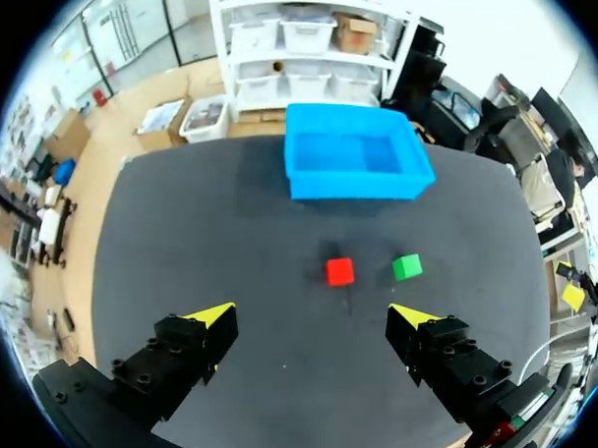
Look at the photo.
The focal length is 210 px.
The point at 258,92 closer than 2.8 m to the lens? Yes
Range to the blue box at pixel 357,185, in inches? Estimated at 11.4 in.
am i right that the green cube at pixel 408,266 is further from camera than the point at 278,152 No
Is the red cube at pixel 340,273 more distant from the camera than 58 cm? No
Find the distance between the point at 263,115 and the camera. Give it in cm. Somewhere near 138.0 cm.
